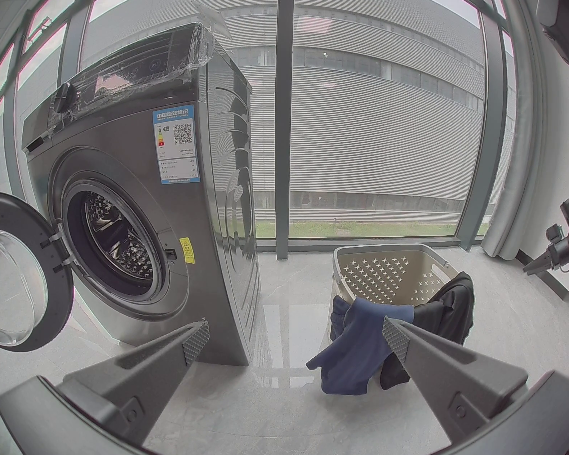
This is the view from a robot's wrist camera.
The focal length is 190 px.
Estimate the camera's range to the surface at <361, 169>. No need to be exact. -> around 1.03 m
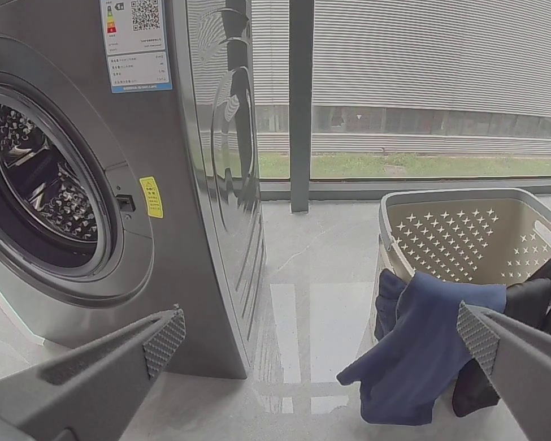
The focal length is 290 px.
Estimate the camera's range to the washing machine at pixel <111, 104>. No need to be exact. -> around 0.27 m
